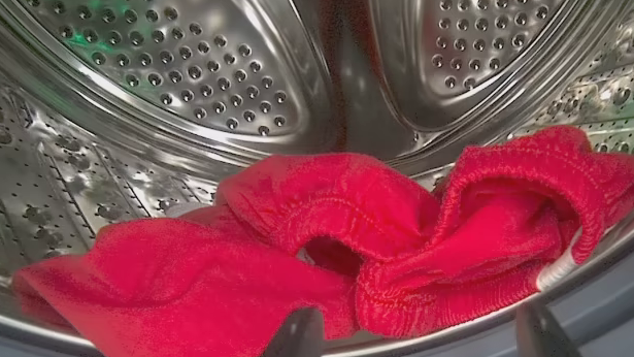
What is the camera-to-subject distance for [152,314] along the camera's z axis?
0.15 metres

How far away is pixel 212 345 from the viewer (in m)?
0.15

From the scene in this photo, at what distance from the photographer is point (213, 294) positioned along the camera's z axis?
157mm

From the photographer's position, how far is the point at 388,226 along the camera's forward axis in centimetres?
15.3

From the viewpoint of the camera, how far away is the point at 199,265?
0.16 metres

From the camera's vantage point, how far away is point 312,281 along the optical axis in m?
0.16
